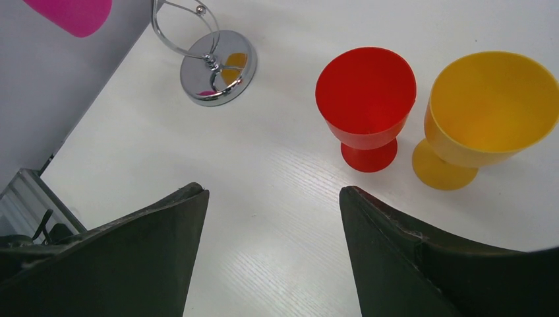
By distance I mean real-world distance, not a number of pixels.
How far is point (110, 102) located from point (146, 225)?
599mm

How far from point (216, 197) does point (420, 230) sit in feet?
1.269

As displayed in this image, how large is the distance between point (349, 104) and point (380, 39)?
21.9 centimetres

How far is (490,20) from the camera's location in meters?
0.392

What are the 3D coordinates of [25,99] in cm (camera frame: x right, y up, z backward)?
(-50.0, 11.4, -55.8)

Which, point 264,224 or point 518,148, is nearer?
point 518,148

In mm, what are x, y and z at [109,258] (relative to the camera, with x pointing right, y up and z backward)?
(-38, -23, -64)

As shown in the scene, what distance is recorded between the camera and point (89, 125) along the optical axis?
0.587m

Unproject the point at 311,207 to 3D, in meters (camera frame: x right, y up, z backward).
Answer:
(0.047, -0.070, -0.394)

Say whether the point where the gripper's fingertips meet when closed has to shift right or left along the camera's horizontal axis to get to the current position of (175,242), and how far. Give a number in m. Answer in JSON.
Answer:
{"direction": "left", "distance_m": 0.036}

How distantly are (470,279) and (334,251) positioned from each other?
335 millimetres

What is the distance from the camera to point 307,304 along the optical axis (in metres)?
0.360

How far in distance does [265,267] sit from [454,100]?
0.301 meters

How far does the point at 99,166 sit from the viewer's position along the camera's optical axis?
0.543 meters

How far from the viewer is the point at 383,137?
0.792ft

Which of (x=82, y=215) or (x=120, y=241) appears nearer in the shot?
(x=120, y=241)

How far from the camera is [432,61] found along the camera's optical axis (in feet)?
1.316

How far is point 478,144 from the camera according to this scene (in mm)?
271

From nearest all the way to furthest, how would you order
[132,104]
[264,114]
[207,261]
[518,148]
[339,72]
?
[518,148]
[339,72]
[207,261]
[264,114]
[132,104]

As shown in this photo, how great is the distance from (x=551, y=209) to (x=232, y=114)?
1.427 feet

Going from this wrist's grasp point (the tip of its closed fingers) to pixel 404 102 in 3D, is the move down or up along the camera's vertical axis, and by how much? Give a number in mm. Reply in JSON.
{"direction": "up", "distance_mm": 64}

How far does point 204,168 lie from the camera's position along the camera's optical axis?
46.8cm

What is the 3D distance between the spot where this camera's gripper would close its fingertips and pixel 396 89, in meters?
0.168

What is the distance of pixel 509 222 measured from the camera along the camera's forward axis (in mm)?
319

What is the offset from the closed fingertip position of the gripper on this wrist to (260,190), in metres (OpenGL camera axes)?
(-0.022, -0.031, -0.276)

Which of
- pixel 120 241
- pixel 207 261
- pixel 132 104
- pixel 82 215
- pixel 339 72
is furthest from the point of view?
pixel 132 104

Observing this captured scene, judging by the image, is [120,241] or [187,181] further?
[187,181]
